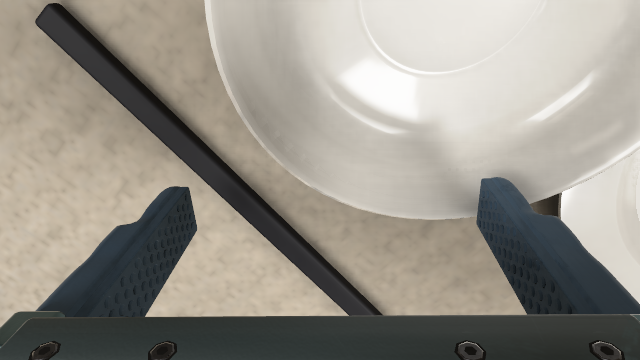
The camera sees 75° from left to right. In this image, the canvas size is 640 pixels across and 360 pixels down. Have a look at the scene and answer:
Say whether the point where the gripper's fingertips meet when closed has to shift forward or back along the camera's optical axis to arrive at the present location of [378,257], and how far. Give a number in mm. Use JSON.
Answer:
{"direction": "forward", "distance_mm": 55}

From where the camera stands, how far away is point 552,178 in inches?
6.42

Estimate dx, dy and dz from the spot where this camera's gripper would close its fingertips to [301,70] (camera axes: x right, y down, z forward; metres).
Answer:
(-0.012, -0.051, -0.006)

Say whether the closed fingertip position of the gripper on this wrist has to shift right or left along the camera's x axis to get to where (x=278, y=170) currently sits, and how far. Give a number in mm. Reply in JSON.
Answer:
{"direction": "left", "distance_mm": 25}

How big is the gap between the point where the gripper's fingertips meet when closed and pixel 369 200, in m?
0.015

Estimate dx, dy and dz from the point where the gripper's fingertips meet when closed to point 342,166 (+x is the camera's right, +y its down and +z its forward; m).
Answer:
(0.004, -0.015, 0.003)

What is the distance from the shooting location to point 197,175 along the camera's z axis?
0.204 m

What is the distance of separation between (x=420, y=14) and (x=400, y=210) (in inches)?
2.95

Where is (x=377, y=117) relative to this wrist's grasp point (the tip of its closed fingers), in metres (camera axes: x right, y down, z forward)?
(0.019, -0.036, 0.011)

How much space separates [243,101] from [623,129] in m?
0.136

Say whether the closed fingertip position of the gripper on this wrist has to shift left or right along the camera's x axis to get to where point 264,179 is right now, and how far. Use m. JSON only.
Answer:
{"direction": "left", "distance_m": 0.032}

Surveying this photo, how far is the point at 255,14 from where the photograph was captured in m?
0.133

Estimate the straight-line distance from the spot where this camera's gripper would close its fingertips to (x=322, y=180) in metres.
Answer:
0.011

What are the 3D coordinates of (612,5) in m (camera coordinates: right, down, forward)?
(0.102, -0.061, 0.146)

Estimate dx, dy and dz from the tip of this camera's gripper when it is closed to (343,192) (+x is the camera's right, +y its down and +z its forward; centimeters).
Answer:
(0.4, -0.5, -0.1)

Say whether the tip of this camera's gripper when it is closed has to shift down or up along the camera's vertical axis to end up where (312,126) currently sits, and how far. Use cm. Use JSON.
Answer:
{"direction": "up", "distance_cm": 3.1}

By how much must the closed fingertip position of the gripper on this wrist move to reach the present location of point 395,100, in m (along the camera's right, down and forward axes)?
(0.026, -0.043, 0.009)

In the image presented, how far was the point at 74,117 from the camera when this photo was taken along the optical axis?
19.4cm

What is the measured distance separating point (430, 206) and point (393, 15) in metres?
0.076

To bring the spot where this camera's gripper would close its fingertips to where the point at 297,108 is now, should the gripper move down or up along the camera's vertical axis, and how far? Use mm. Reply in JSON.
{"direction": "up", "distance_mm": 37}
